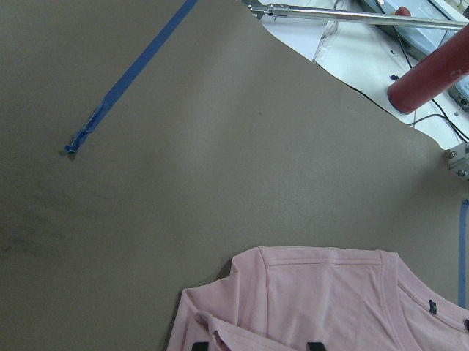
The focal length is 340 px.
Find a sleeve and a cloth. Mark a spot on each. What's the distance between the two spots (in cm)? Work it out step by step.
Sleeve: pixel (230, 303), depth ≈ 25.7 cm
Cloth: pixel (283, 299), depth ≈ 27.6 cm
Offset in the image plane ≈ 4.3 cm
Depth offset = 27.6 - 25.7 = 1.9 cm
Straight-line distance = √(offset in the image plane² + depth offset²) = √(4.3² + 1.9²) = 4.7 cm
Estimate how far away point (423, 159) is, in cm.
42.1
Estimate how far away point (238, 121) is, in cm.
33.2
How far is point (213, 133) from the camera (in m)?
0.314
